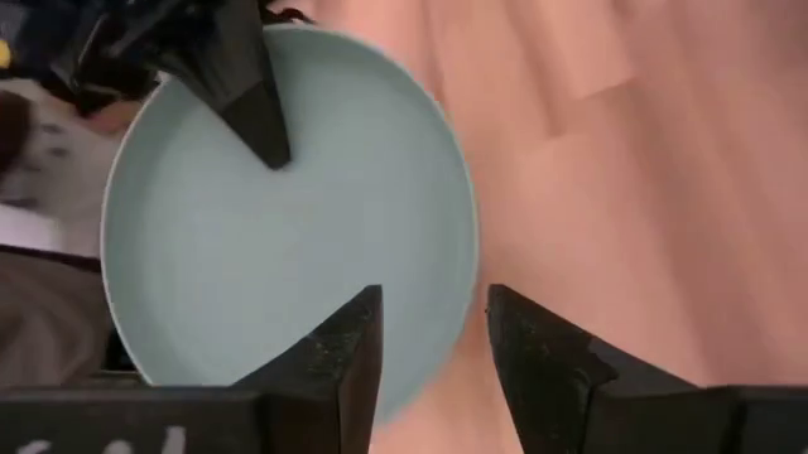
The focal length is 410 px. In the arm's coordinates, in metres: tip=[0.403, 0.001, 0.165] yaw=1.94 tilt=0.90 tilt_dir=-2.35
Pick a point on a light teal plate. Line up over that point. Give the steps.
Light teal plate: pixel (245, 245)
Spot straight below the gripper: (552, 365)
Error right in the image ≈ -0.116 m
Error up in the image ≈ 0.049 m
Image right, in the arm's axes = (cos(yaw), sin(yaw)) = (cos(1.94), sin(1.94)) = (-0.361, 0.933)
Image up, in the arm's axes = (-sin(yaw), cos(yaw)) = (-0.933, -0.361)
Move = error right × image right + error up × image up = -0.116 × (-0.361, 0.933) + 0.049 × (-0.933, -0.361) = (-0.004, -0.126) m
New position = tip + move = (0.403, 0.001) + (-0.004, -0.126) = (0.399, -0.125) m
Length of the move = √((-0.004)² + (-0.126)²) = 0.126 m
Already lined up (within 0.02 m)? 0.126 ≥ 0.02, so no
